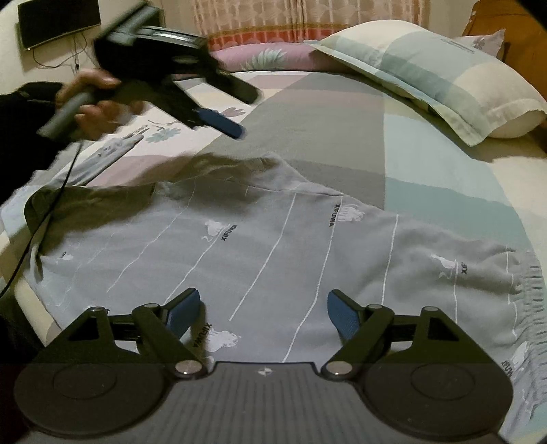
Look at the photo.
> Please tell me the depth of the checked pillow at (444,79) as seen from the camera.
0.310 metres
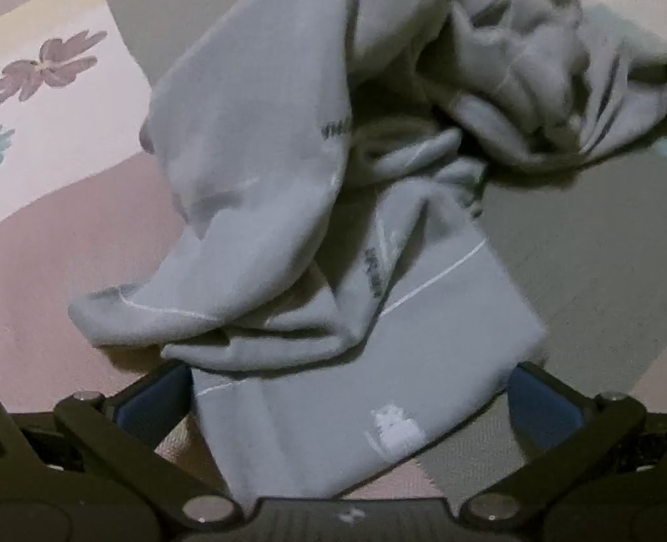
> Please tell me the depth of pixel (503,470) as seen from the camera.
0.148 metres
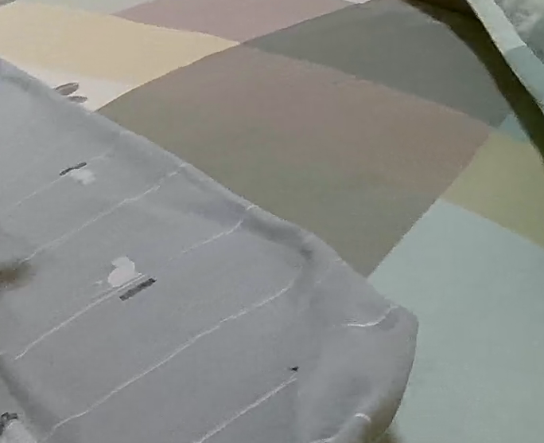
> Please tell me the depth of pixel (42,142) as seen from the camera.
0.385 metres
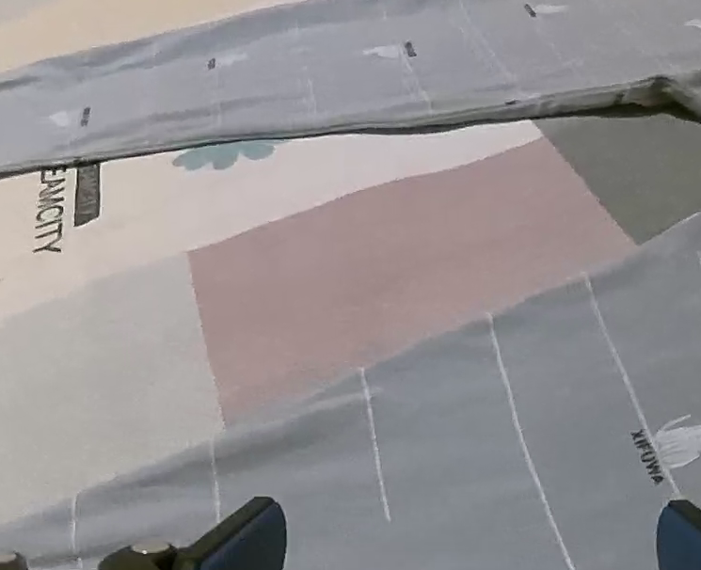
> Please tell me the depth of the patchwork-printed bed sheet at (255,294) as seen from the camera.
0.279 metres
